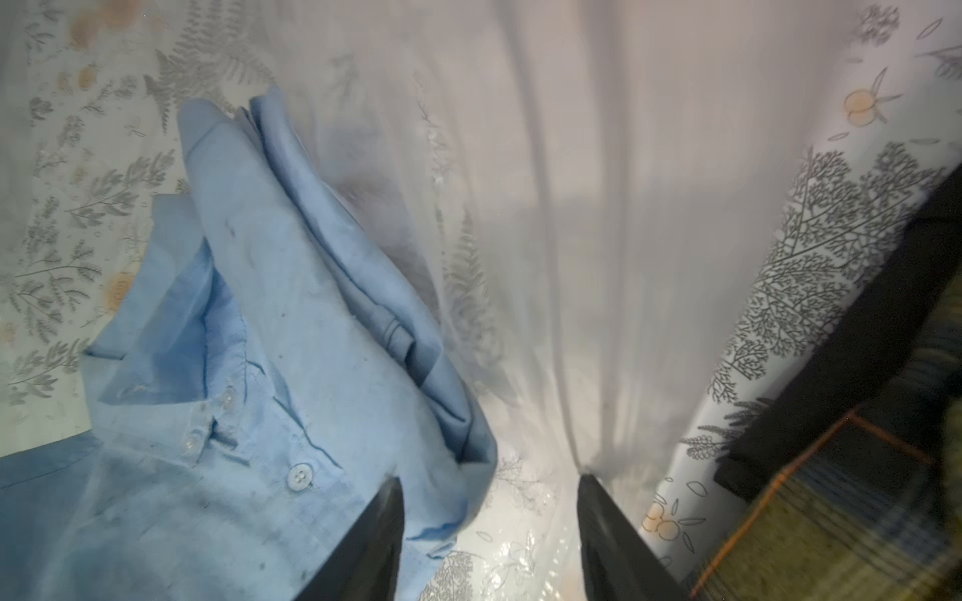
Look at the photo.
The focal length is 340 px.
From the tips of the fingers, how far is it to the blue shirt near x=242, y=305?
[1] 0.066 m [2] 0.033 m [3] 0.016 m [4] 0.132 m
[4]
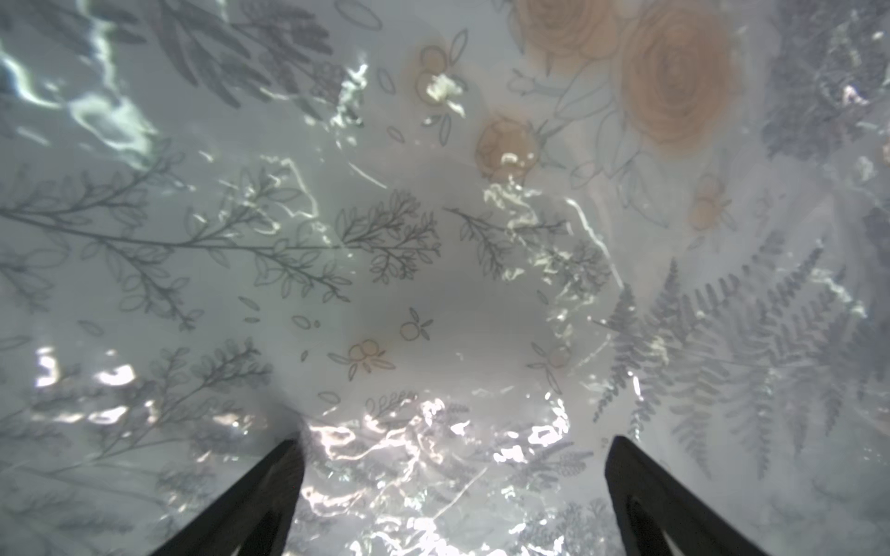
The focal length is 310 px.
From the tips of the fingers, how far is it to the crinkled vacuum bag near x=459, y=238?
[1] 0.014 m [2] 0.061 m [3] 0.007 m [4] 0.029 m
[2]
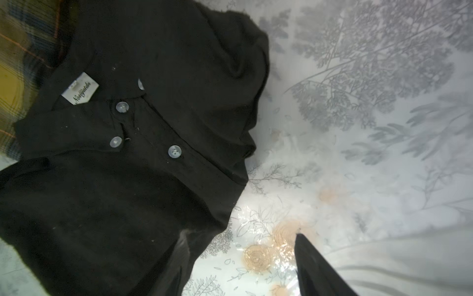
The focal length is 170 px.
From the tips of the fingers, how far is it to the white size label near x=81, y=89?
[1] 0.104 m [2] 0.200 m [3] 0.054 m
[2]
